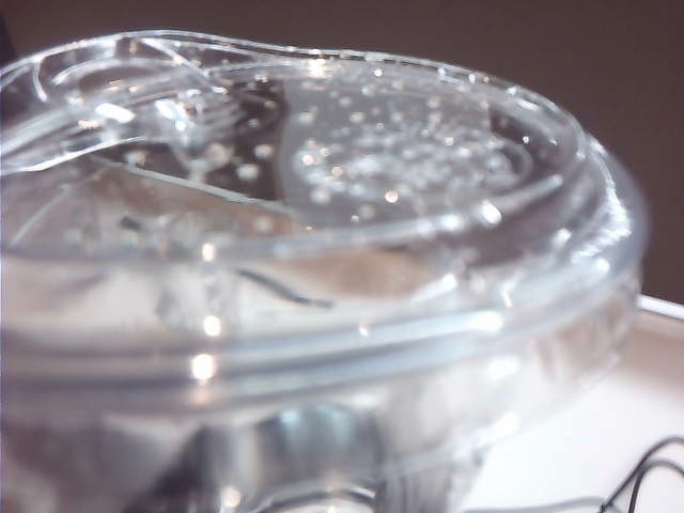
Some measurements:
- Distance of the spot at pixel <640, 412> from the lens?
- 0.361 metres
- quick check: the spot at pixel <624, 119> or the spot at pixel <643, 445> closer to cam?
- the spot at pixel <643, 445>
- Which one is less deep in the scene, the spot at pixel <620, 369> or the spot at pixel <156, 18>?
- the spot at pixel <620, 369>
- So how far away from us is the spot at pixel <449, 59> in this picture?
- 0.455 metres
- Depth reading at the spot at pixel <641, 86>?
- 0.380 metres
